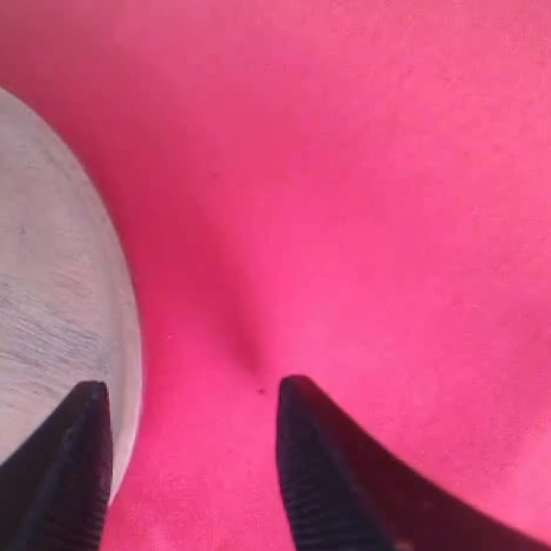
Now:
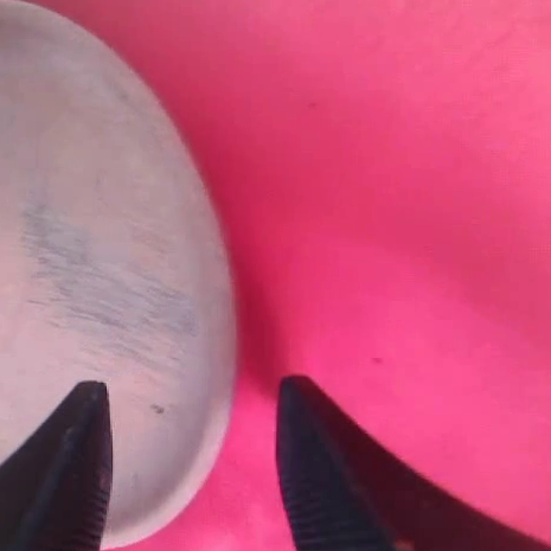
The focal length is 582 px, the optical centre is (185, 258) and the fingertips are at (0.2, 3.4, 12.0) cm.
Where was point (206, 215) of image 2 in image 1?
[121, 265]
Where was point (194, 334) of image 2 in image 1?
[108, 372]
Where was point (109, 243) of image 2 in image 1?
[31, 288]
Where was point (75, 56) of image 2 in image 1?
[9, 121]
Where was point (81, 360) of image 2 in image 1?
out of view
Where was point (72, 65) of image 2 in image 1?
[6, 129]
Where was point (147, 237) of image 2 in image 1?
[67, 283]
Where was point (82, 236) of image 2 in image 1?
[5, 281]
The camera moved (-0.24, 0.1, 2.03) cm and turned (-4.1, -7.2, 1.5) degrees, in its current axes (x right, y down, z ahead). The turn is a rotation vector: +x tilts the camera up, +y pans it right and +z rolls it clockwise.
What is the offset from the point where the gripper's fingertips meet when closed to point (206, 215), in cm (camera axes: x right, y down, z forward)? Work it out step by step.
In image 1: (121, 265)
Lens distortion: small
With the camera's turn undone = (121, 265) rotated by (4.1, 7.2, -1.5) degrees = (194, 224)
Parallax in x = 194 - 206 = -12 px
Pixels from centre = 194 - 185 = 9 px
Depth = (focal length * move right - pixels from centre * move ahead) / parallax = (582 * (-0.24) - 9 * 2.03) / (-12) = (-139.68 - 18.27) / (-12) = -157.95 / (-12) = 13.2 cm
Right of the camera = (x - centre x) * depth / focal length = (206 - 185) * 13.2 / 582 = 0.5 cm
Down from the camera = (y - centre y) * depth / focal length = (215 - 258) * 13.2 / 582 = -1.0 cm
Offset = (right, down, depth) - fingertips = (0.5, -1.0, 13.2) - (0.2, 3.4, 12.0) = (0.3, -4.4, 1.2) cm
Between the fingers? no
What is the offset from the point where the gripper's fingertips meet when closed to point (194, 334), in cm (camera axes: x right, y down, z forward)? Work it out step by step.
In image 1: (108, 372)
Lens distortion: small
With the camera's turn undone = (108, 372) rotated by (4.1, 7.2, -1.5) degrees = (184, 329)
Parallax in x = 184 - 194 = -10 px
Pixels from centre = 184 - 185 = -1 px
Depth = (focal length * move right - pixels from centre * move ahead) / parallax = (582 * (-0.24) - (-1) * 2.03) / (-10) = (-139.68 - (-2.03)) / (-10) = -137.65 / (-10) = 13.8 cm
Right of the camera = (x - centre x) * depth / focal length = (194 - 185) * 13.8 / 582 = 0.2 cm
Down from the camera = (y - centre y) * depth / focal length = (334 - 258) * 13.8 / 582 = 1.8 cm
Offset = (right, down, depth) - fingertips = (0.2, 1.8, 13.8) - (0.2, 3.4, 12.0) = (0.0, -1.6, 1.8) cm
Between the fingers? no
